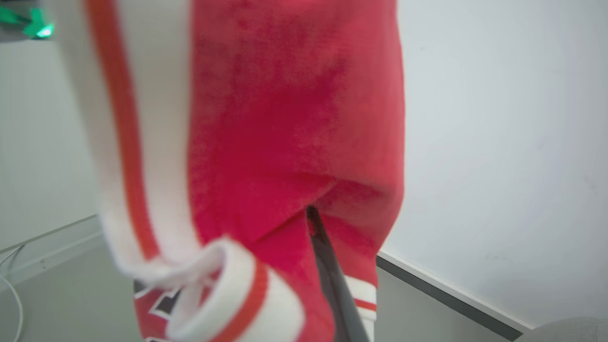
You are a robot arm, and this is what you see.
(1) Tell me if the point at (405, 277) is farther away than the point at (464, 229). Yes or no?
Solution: yes
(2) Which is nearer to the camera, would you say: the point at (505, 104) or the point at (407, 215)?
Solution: the point at (505, 104)
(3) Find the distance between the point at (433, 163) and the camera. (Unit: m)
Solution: 0.592 m
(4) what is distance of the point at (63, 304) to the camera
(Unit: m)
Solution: 0.461 m
